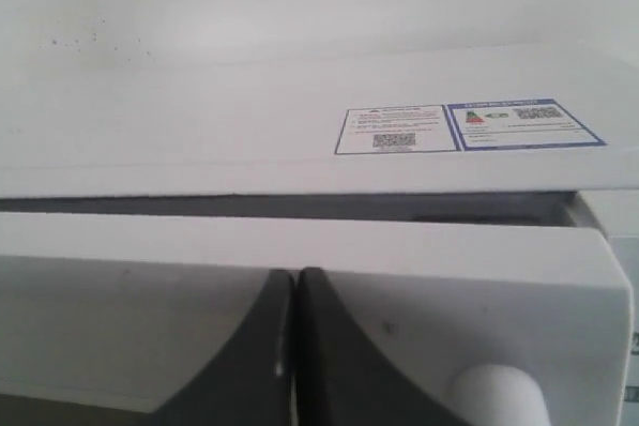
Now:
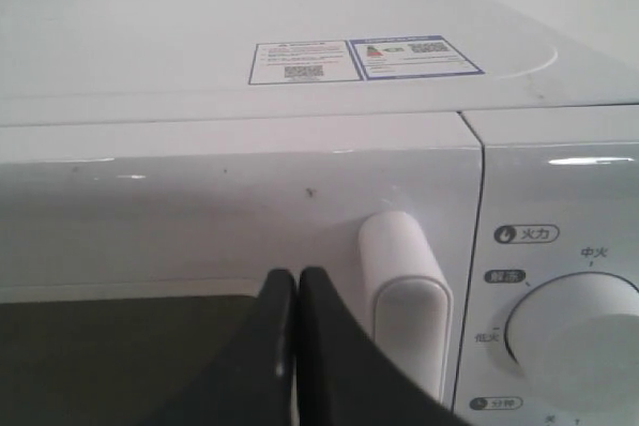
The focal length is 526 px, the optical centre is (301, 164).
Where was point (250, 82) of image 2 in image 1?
[337, 152]
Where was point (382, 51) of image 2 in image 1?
[484, 117]
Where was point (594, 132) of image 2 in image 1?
out of view
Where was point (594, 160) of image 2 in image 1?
out of view
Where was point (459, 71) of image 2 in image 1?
[574, 141]
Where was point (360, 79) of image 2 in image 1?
[456, 150]
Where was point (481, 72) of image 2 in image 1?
[601, 143]
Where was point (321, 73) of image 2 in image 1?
[413, 142]
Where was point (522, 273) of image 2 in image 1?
out of view
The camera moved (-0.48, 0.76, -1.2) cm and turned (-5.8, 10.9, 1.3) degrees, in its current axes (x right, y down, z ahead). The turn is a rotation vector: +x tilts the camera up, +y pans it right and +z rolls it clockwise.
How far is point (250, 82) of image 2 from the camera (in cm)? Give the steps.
Same point in image 1: (337, 152)
Lens distortion: small
Corrected for the turn = (337, 152) rotated by (5.8, -10.9, -1.3) degrees = (235, 98)
Disparity in y = 98 - 82 = 16 px
Pixels from centre = 98 - 164 = -66 px
Depth = (focal length × move down - pixels from centre × move ahead) / disparity = (526 × 0.76 - (-66) × (-1.2)) / 16 = (399.76 - 79.2) / 16 = 320.56 / 16 = 20.0 cm
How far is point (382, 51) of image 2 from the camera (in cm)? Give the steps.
Same point in image 1: (484, 117)
Lens distortion: small
Corrected for the turn = (484, 117) rotated by (5.8, -10.9, -1.3) degrees = (378, 63)
Disparity in y = 63 - 51 = 12 px
Pixels from centre = 63 - 164 = -101 px
Depth = (focal length × move down - pixels from centre × move ahead) / disparity = (526 × 0.76 - (-101) × (-1.2)) / 12 = (399.76 - 121.2) / 12 = 278.56 / 12 = 23.2 cm
